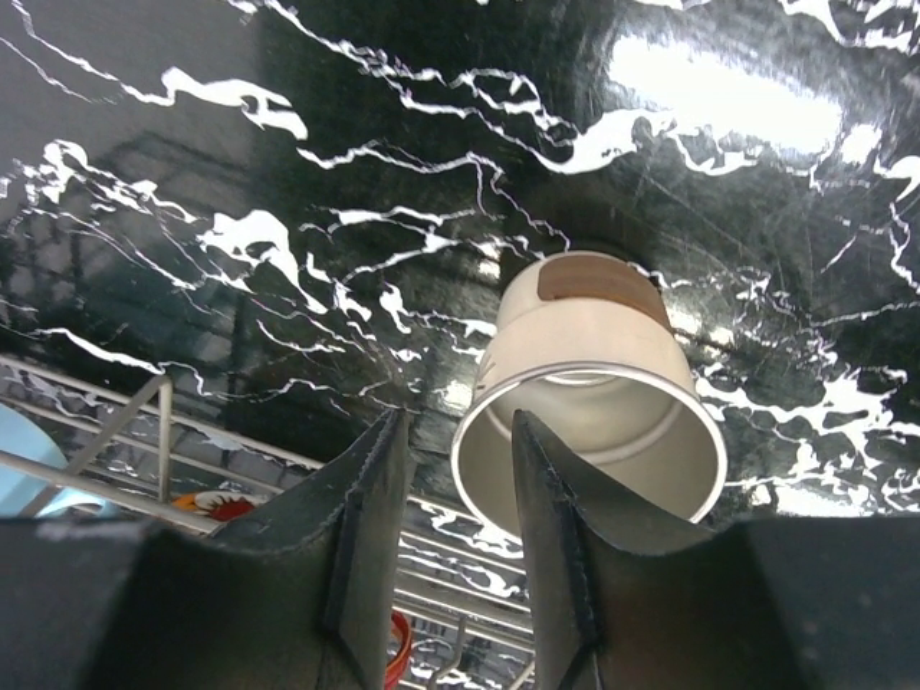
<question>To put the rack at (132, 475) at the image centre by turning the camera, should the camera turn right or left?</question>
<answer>left</answer>
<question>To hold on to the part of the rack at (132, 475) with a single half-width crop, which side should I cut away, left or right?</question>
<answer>right</answer>
